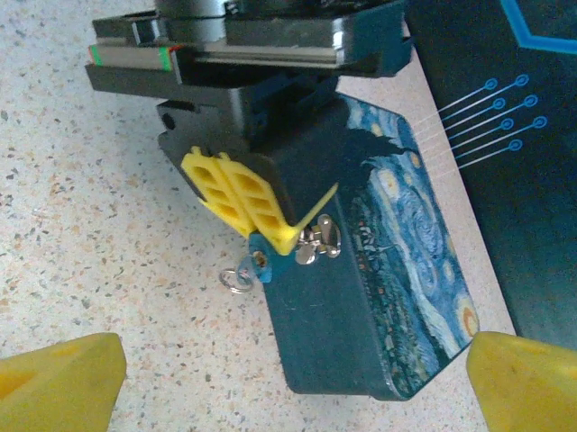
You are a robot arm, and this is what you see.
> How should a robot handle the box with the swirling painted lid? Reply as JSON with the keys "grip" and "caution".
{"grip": "hold it steady by its plain sides", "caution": "avoid scratching the painted lid"}
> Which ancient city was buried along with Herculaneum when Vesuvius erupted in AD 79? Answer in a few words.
The Roman city of Pompeii
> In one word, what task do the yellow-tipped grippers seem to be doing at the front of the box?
Unlocking
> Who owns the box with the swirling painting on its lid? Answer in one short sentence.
I can't tell from the photo who owns it.
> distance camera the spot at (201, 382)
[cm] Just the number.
17.8
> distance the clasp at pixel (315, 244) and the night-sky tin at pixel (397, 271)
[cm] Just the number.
4.9
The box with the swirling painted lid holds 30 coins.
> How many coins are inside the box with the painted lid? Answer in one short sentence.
It holds 30 coins.
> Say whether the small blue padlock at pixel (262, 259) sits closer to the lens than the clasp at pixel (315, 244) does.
Yes.
